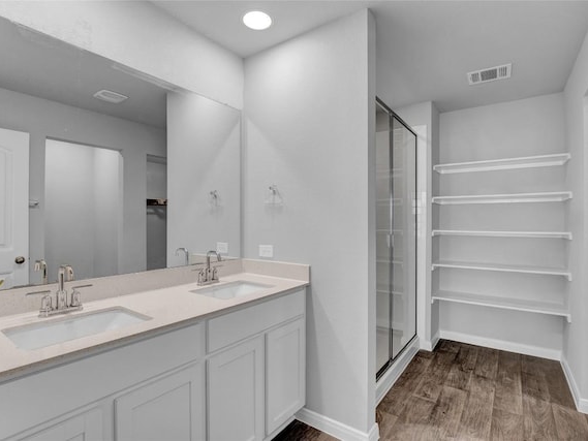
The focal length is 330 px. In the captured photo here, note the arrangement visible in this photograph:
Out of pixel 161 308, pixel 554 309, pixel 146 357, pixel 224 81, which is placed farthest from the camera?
pixel 554 309

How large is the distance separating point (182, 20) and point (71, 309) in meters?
1.77

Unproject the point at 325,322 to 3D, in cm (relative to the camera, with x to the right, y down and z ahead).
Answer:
(20, 65, 209)

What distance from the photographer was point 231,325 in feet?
5.34

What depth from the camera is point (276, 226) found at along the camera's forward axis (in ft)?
7.62

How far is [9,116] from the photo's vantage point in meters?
1.48

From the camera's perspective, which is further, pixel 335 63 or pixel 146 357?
pixel 335 63

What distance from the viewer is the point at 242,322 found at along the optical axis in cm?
168

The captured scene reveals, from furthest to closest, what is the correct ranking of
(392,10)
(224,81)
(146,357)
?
(224,81) → (392,10) → (146,357)

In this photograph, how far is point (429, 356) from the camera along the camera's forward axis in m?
3.19

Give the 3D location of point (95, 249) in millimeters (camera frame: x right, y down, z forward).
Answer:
(-1047, 153, 1743)

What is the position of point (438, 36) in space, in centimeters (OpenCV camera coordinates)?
(96, -122, 218)

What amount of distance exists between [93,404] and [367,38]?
7.10 feet

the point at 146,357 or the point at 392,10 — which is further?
the point at 392,10

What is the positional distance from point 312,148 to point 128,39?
1.21 metres

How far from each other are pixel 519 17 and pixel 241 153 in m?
1.97

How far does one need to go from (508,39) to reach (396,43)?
74 centimetres

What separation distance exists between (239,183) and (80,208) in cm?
108

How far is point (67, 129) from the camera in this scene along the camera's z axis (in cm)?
166

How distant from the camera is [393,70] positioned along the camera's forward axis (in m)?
2.70

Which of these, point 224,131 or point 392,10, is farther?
point 224,131

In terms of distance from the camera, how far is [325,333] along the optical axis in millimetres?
2095

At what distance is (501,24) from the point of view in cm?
203
